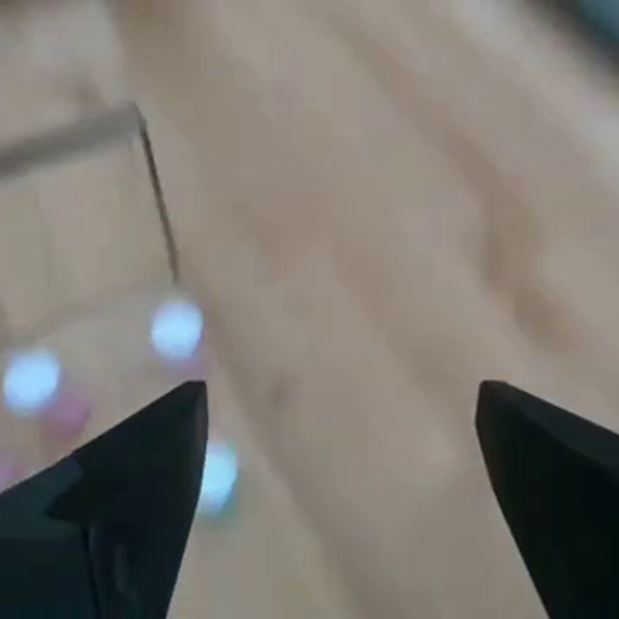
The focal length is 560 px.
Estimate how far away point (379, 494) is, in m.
0.354
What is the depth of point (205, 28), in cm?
53.1
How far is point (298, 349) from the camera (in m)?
0.395
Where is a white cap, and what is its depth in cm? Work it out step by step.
Position in the image: (31, 379)
Endpoints: (4, 382), (59, 382)
Size in pixels = 59 - 4 = 55 px
True size ≈ 3.3 cm
Distance from the camera = focal length × true size / size in pixels = 560 × 3.3 / 55 = 33.6 cm
